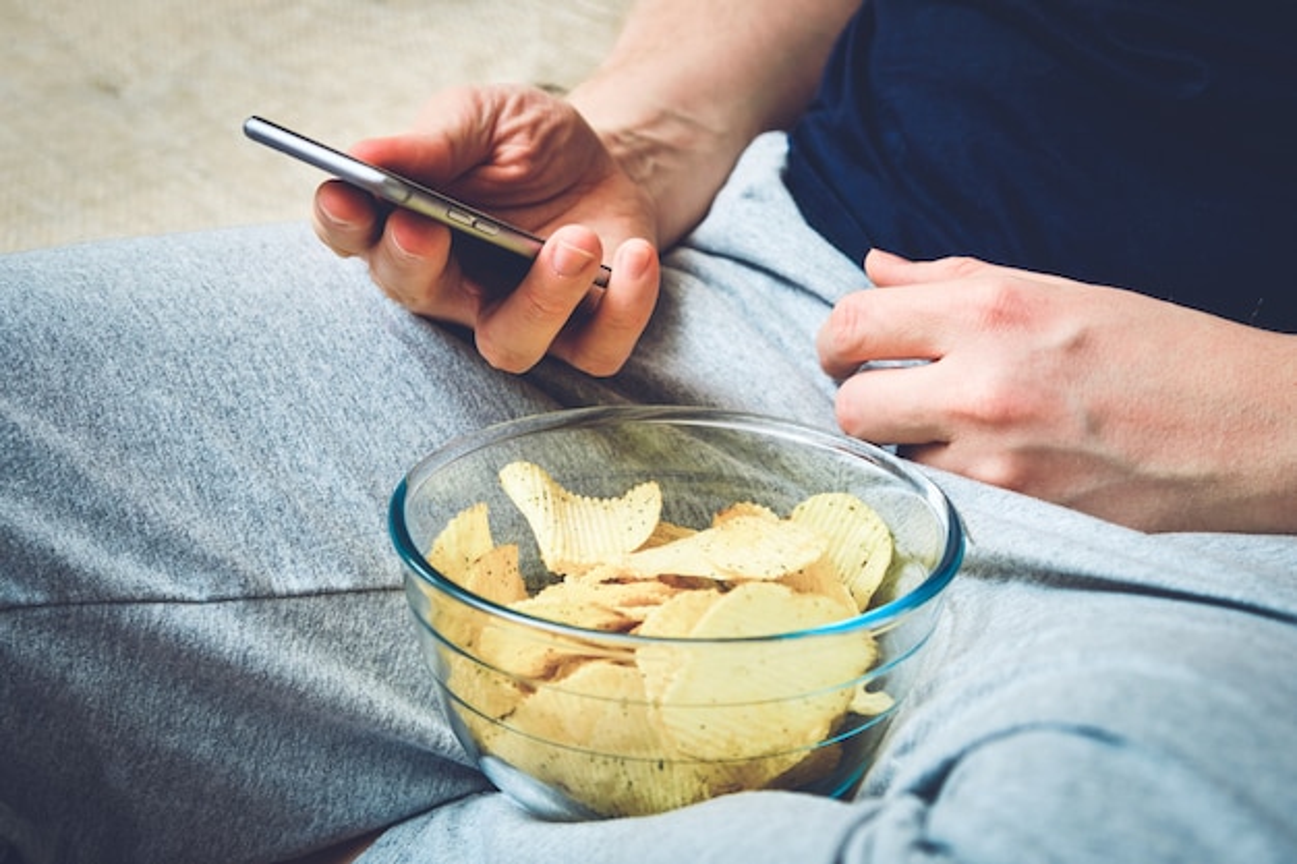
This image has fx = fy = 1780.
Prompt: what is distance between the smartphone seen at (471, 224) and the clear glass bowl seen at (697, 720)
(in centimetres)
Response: 23.0 cm or so.

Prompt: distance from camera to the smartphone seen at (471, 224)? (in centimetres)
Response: Roughly 70.3 cm.

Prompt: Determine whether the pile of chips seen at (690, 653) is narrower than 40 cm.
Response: Yes.

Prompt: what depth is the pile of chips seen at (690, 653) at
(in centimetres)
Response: It's roughly 56.2 cm from the lens.

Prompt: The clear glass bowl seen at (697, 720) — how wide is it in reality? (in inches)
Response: About 7.0 in.

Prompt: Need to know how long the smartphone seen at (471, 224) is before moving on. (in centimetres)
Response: I'd put the smartphone seen at (471, 224) at 15.5 cm.

